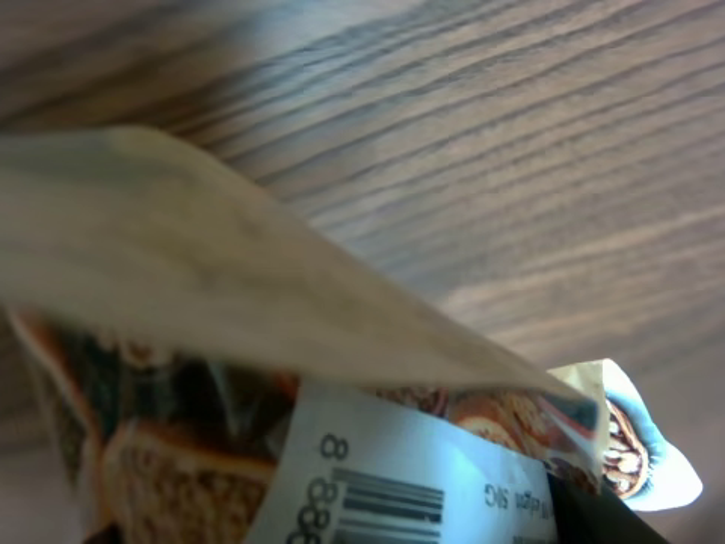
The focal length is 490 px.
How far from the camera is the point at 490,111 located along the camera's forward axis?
0.534 feet

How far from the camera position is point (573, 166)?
0.596ft

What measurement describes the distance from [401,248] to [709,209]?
140 mm

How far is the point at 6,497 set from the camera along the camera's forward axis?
179 millimetres

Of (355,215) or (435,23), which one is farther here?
(355,215)

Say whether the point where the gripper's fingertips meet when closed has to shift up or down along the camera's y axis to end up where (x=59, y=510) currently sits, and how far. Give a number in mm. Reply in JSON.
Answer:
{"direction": "down", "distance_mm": 59}

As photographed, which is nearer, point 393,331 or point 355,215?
point 355,215

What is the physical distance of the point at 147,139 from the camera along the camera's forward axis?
0.137 m

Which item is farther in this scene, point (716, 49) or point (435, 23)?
point (716, 49)

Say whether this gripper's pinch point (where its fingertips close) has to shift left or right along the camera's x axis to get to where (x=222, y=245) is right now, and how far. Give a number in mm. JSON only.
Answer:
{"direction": "left", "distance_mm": 43}

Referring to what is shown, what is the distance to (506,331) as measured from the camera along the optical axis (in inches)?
8.29

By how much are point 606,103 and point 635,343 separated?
4.86 inches

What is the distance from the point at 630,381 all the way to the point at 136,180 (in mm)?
245

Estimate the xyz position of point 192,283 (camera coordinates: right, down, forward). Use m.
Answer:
(-0.056, 0.004, 0.161)

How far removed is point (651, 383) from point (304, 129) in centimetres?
22.5

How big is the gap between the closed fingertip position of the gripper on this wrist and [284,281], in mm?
85

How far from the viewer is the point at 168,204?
0.482 feet

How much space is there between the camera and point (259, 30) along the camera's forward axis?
133 mm

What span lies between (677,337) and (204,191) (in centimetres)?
23.5

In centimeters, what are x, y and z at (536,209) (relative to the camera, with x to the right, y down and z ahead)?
(6.6, -2.4, 18.6)

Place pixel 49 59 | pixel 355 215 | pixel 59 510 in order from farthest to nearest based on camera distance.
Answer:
1. pixel 59 510
2. pixel 355 215
3. pixel 49 59

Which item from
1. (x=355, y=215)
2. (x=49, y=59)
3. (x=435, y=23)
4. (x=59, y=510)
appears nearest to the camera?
(x=49, y=59)

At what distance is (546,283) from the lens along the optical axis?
0.204 m

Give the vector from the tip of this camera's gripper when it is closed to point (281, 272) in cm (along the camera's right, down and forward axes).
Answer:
(-2.5, -3.4, 7.3)

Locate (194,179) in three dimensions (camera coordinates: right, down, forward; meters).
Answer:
(-0.050, -0.028, 0.146)

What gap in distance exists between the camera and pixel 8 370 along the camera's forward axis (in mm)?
157
